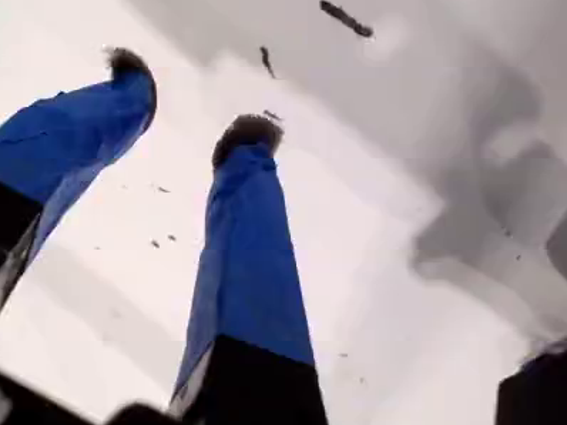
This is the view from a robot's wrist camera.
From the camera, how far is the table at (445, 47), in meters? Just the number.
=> 0.164
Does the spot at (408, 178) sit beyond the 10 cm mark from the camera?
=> Yes.
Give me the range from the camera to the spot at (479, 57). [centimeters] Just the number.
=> 16.3
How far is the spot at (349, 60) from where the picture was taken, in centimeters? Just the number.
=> 17.4
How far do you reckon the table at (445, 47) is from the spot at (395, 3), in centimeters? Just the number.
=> 1.5
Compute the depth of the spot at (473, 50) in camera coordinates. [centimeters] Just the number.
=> 16.2
